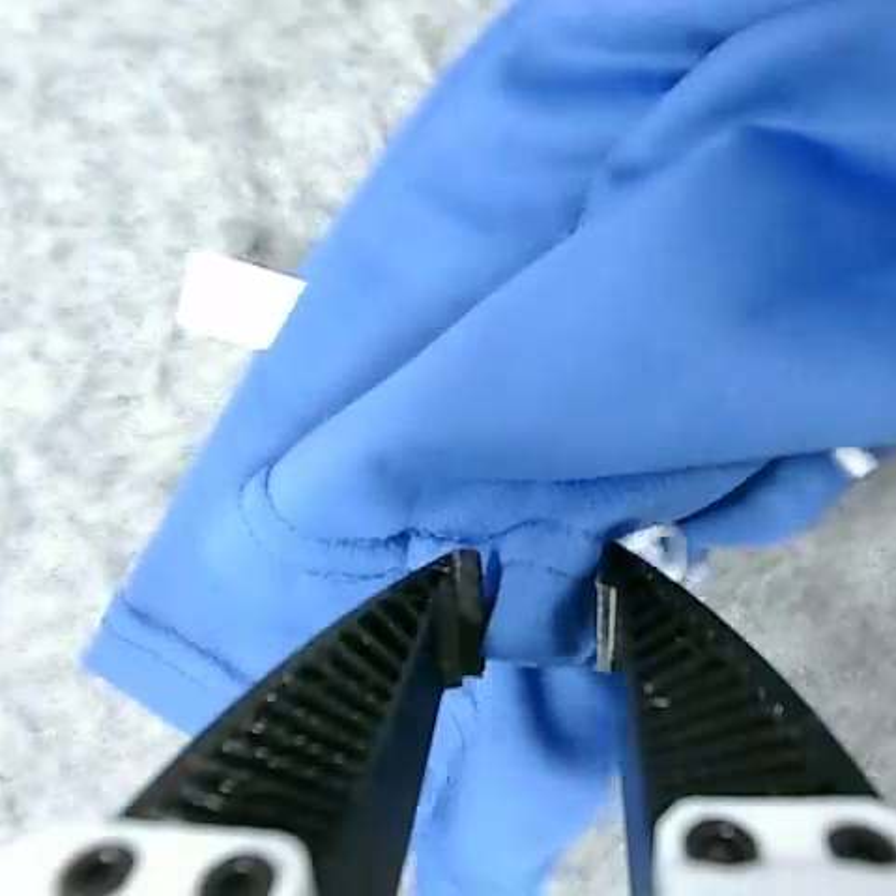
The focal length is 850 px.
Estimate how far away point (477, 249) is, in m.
0.150
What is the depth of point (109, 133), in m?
0.155
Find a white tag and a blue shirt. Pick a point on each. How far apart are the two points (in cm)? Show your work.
White tag: pixel (238, 298), depth ~ 15.8 cm
Blue shirt: pixel (687, 242), depth ~ 13.1 cm
Difference in the image plane ~ 7.8 cm
Depth difference = 15.8 - 13.1 = 2.7 cm
Straight-line distance = sqrt(difference in the image plane**2 + depth difference**2) = sqrt(7.8**2 + 2.7**2) = 8.3 cm
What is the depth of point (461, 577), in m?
0.123
